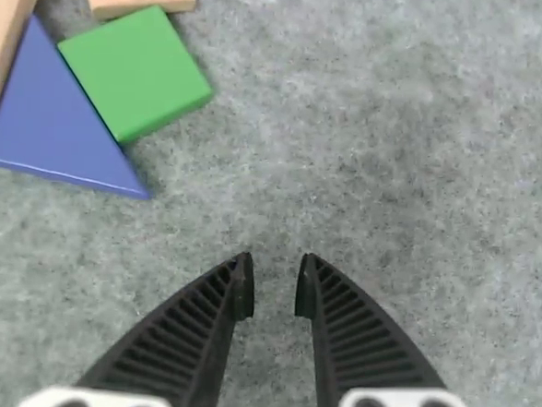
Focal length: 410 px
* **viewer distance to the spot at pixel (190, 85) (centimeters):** 13.9
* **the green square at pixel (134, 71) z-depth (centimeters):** 13.7
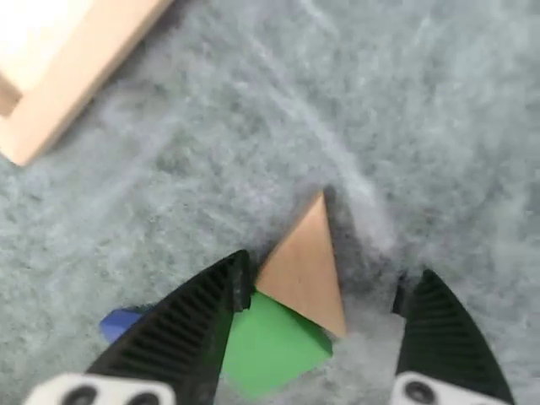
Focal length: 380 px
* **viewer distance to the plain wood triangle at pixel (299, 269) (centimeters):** 11.3
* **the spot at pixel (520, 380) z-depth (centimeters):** 13.8
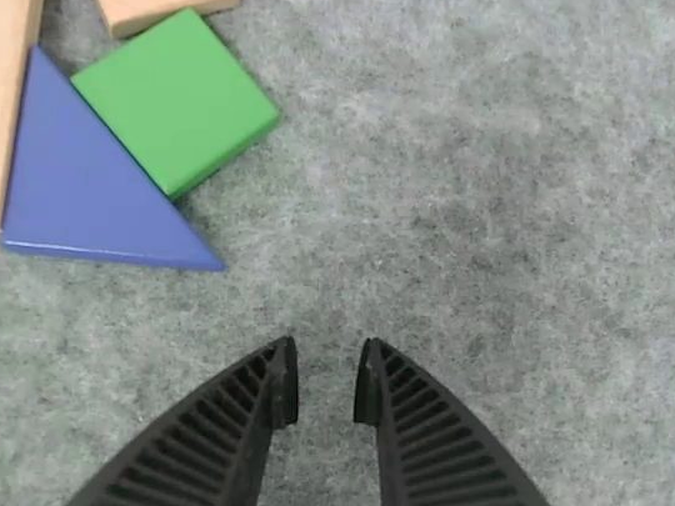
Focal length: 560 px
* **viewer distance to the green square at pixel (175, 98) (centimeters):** 13.8
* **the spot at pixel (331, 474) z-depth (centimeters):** 14.1
